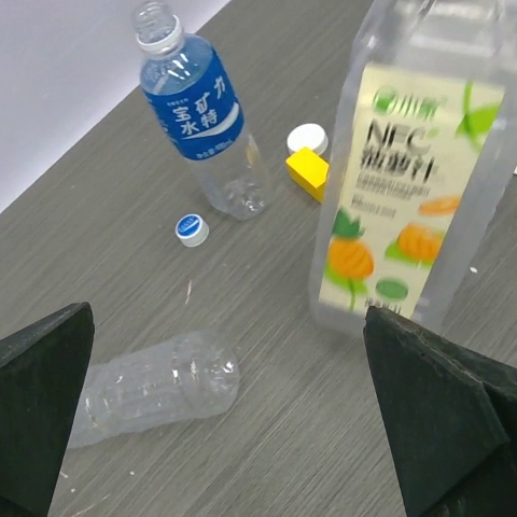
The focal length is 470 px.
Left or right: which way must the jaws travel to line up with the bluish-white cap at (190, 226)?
Confirmed: left.
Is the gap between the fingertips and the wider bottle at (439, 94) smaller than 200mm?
Yes.
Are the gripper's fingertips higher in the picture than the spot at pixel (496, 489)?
Yes.
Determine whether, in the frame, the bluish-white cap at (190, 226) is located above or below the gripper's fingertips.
In the frame, the bluish-white cap at (190, 226) is above the gripper's fingertips.
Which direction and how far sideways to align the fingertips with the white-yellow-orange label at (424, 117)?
About 80mm right, I think.
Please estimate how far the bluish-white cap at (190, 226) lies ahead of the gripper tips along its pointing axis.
237mm in the pointing direction.
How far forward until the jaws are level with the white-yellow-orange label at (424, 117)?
About 82mm along the axis.
